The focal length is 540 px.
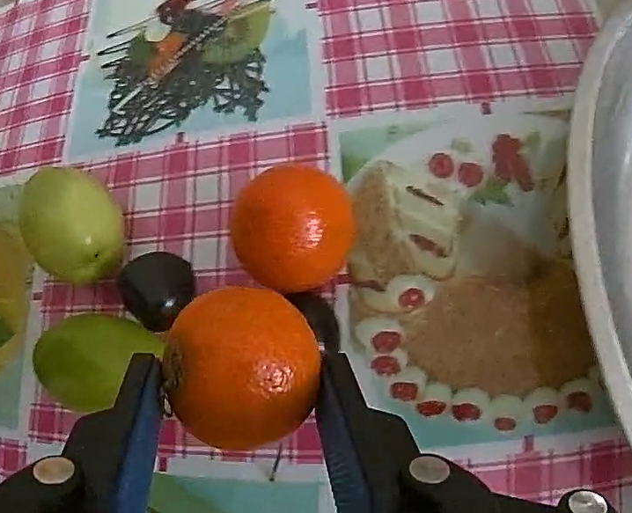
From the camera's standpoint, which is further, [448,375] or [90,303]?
[90,303]

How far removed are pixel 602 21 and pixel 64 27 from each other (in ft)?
0.891

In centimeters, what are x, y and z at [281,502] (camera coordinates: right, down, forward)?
(-0.9, 8.1, 16.5)

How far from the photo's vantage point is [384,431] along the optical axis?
9.2cm

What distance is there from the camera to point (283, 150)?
204 millimetres

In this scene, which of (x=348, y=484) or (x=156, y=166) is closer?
(x=348, y=484)

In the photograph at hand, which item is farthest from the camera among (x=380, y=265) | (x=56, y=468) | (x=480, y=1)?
(x=480, y=1)

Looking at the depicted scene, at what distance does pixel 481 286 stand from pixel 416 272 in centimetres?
2.3

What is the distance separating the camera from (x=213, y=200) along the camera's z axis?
20.4 cm

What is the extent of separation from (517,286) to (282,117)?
0.110 metres

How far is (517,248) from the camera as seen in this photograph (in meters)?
0.177

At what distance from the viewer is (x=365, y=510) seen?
0.076 metres

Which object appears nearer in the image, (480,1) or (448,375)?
(448,375)

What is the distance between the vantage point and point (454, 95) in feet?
0.647

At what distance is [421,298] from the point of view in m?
0.178

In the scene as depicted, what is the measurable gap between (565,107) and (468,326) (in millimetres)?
92

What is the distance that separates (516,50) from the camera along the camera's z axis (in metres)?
0.199

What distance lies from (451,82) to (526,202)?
0.056 metres

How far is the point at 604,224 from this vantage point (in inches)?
6.06

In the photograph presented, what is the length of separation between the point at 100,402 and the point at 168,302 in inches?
1.60

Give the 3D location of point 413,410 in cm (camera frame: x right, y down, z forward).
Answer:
(3.2, 4.9, 16.7)

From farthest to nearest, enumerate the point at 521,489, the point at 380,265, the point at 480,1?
1. the point at 480,1
2. the point at 380,265
3. the point at 521,489

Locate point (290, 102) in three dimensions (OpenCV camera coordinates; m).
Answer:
(-0.009, -0.062, 0.210)
